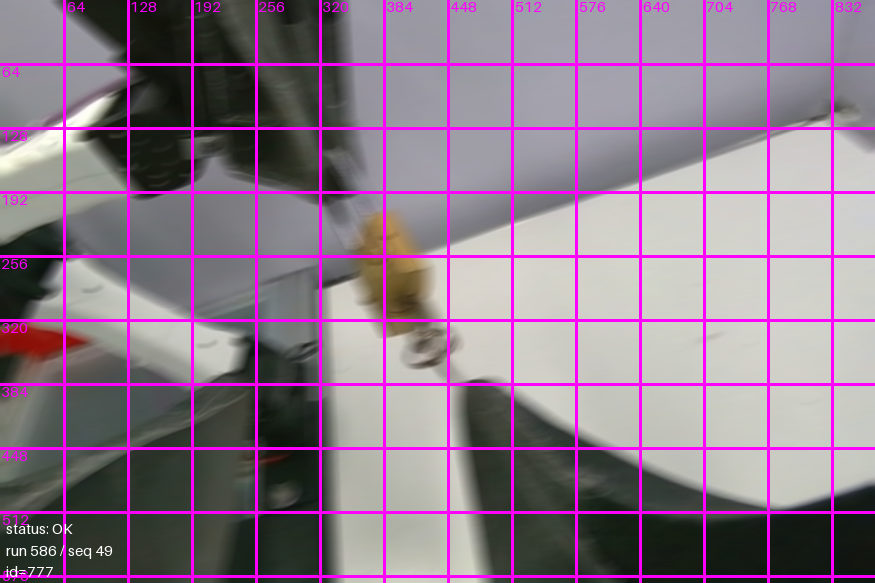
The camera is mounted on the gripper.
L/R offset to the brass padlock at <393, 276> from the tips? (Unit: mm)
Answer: From here, 11 mm right.
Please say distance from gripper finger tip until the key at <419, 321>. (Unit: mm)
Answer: I'd put it at 35 mm.
